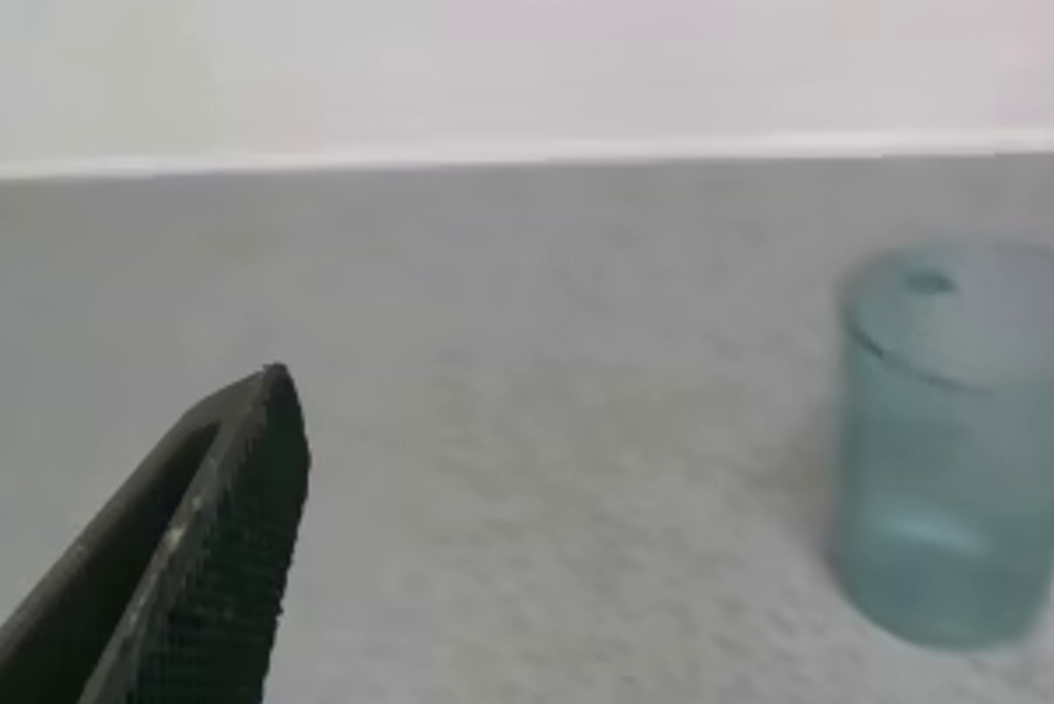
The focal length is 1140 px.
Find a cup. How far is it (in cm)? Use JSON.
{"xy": [975, 446], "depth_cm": 31.5}
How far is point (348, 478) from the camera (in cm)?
43.9
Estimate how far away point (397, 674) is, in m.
0.36
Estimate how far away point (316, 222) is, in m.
0.61
